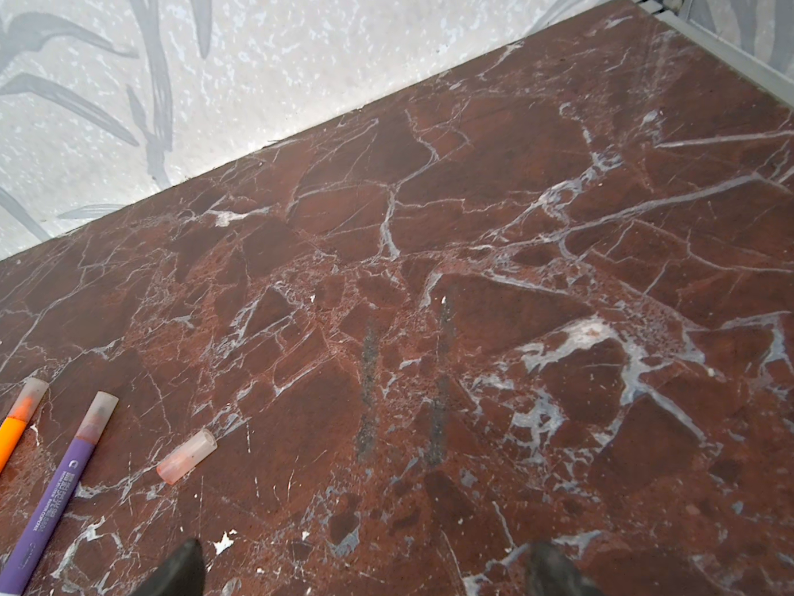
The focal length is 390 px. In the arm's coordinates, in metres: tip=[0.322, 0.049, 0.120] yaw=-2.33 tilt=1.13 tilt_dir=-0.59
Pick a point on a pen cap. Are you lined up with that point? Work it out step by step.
Pen cap: at (104, 402)
Where the gripper would land if lowered vertically: (436, 595)
Error right in the image ~ -0.243 m
Error up in the image ~ 0.127 m
Image right, in the arm's axes = (cos(yaw), sin(yaw)) = (cos(-2.33), sin(-2.33)) = (-0.688, -0.725)
Image up, in the arm's axes = (-sin(yaw), cos(yaw)) = (0.725, -0.688)
Move = error right * image right + error up * image up = -0.243 * (-0.688, -0.725) + 0.127 * (0.725, -0.688) = (0.259, 0.089) m
New position = tip + move = (0.322, 0.049) + (0.259, 0.089) = (0.581, 0.138) m
Distance to move = sqrt(0.259**2 + 0.089**2) = 0.274 m
Lined up (within 0.02 m)? 0.274 >= 0.02, so no
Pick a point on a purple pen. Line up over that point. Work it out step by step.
Purple pen: at (27, 551)
Where the gripper would land if lowered vertically: (436, 595)
Error right in the image ~ -0.262 m
Error up in the image ~ 0.030 m
Image right, in the arm's axes = (cos(yaw), sin(yaw)) = (cos(-2.33), sin(-2.33)) = (-0.688, -0.725)
Image up, in the arm's axes = (-sin(yaw), cos(yaw)) = (0.725, -0.688)
Move = error right * image right + error up * image up = -0.262 * (-0.688, -0.725) + 0.030 * (0.725, -0.688) = (0.202, 0.169) m
New position = tip + move = (0.322, 0.049) + (0.202, 0.169) = (0.524, 0.218) m
Distance to move = sqrt(0.202**2 + 0.169**2) = 0.263 m
Lined up before the move (within 0.02 m)? 0.263 >= 0.02, so no
